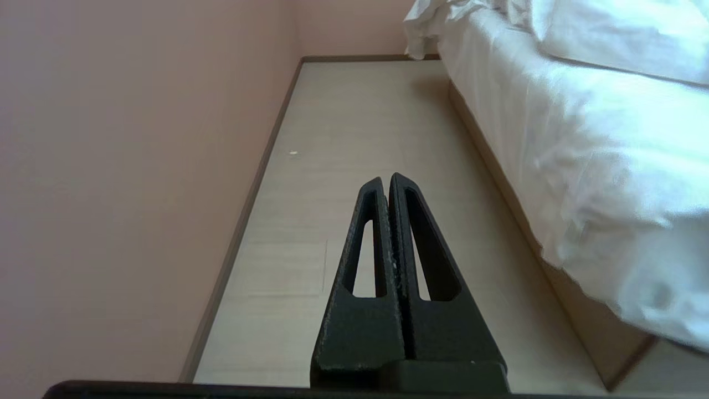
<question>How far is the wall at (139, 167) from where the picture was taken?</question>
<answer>614 mm</answer>
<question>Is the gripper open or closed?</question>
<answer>Closed, fingertips nearly touching</answer>
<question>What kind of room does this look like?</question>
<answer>A bedroom</answer>
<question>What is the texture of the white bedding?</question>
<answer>The white fabric looks soft and wrinkled, with creases and folds.</answer>
